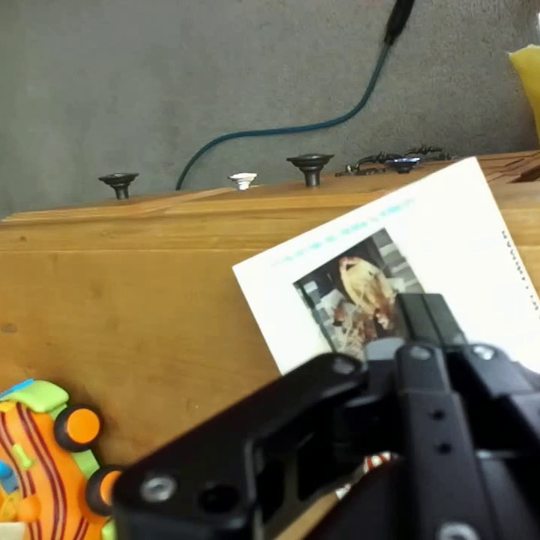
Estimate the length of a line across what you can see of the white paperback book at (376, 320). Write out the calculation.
Real span: about 9.2 cm
Endpoints: (277, 365), (519, 257)
Span in pixels = sqrt((519 - 277)^2 + (365 - 257)^2) = 265 px
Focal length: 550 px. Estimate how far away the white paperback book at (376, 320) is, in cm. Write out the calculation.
Depth = focal length * real span / span in pixels = 550 * 9.2 / 265 = 19.1 cm
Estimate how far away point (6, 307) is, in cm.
37.9
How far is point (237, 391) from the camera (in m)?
0.28
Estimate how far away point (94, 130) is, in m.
1.42
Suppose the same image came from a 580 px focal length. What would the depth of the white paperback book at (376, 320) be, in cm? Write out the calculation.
Depth = focal length * real span / span in pixels = 580 * 9.2 / 265 = 20.1 cm
